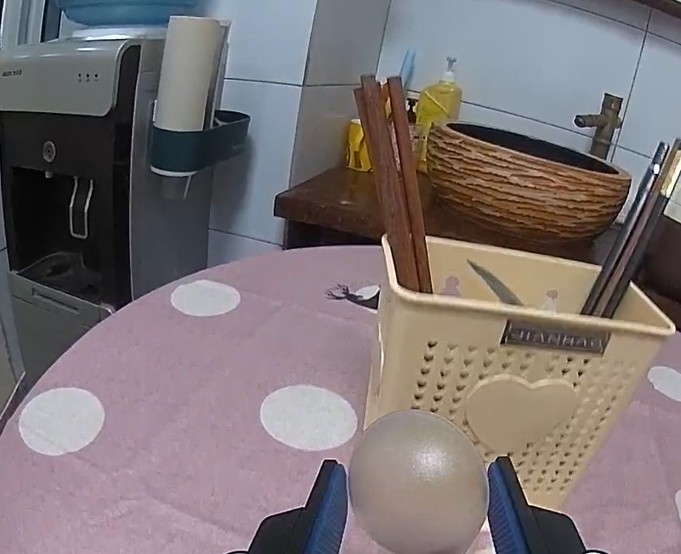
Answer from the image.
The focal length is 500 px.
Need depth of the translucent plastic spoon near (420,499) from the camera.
0.110 m.
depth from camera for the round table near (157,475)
0.277 m.
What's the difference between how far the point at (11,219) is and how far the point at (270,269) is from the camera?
0.205 m.
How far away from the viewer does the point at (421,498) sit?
0.110 m.
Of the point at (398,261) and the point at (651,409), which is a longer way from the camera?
The point at (651,409).
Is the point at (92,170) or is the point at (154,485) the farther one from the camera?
The point at (92,170).
